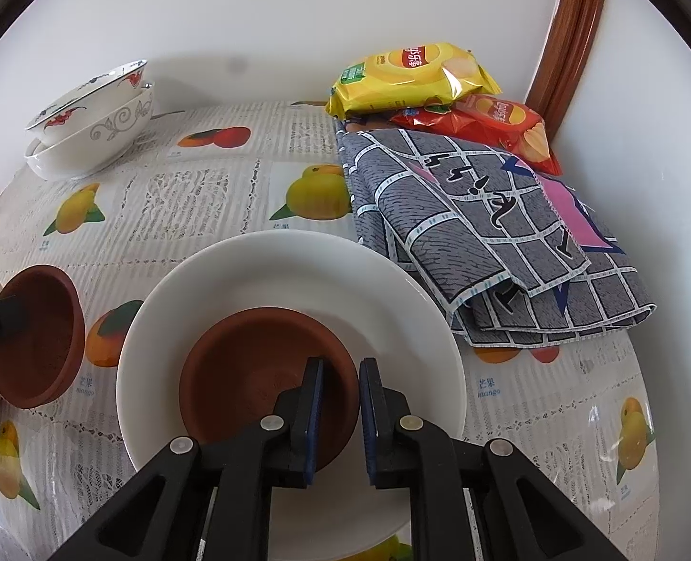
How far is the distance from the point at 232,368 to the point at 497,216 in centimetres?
20.3

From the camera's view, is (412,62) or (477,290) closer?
(477,290)

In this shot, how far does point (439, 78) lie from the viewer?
237 millimetres

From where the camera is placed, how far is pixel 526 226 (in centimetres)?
20.1

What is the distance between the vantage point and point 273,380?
0.375ft

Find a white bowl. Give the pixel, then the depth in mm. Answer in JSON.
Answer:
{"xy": [287, 277], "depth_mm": 126}

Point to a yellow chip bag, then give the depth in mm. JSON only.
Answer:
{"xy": [411, 76], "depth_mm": 247}

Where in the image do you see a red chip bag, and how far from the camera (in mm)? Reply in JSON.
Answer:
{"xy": [492, 120], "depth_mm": 262}

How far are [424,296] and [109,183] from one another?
1.001ft

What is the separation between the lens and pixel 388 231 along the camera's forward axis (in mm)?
177

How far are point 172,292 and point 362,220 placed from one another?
12.2 cm

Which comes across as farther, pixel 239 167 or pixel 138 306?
pixel 239 167

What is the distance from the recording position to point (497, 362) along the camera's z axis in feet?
0.524

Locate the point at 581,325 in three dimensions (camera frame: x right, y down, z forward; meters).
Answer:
(0.172, 0.031, 0.162)

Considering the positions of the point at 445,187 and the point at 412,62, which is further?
the point at 412,62

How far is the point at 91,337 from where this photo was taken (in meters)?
0.135

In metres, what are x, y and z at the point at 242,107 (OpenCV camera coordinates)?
(-0.139, -0.237, 0.334)

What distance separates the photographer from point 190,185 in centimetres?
22.3

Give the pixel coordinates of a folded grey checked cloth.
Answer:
[487,234]

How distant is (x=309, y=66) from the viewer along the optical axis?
33.3cm

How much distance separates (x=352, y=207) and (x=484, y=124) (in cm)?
19.4
